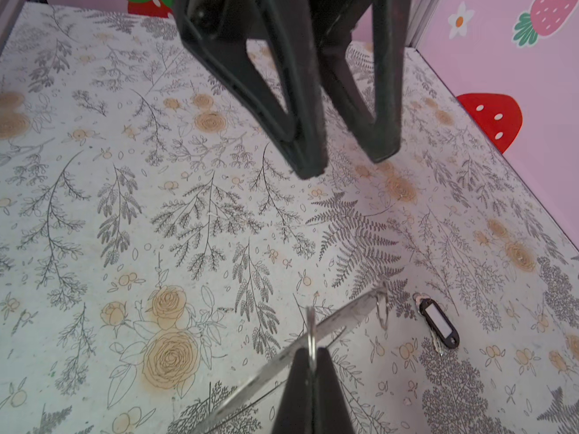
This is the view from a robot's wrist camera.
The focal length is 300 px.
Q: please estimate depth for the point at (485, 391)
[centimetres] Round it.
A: 27 centimetres
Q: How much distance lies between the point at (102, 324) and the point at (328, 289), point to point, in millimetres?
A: 189 millimetres
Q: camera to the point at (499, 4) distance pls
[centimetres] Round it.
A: 48 centimetres
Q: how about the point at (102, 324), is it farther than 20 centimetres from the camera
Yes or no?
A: Yes
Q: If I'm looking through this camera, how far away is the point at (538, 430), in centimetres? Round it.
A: 26 centimetres
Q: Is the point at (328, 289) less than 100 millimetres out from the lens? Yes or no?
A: No
